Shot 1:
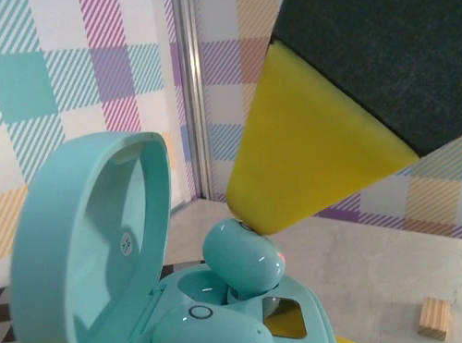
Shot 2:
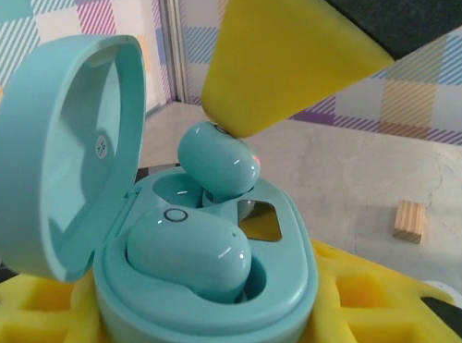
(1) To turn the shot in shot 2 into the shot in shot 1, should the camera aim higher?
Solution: yes
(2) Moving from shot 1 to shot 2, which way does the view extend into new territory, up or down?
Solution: down
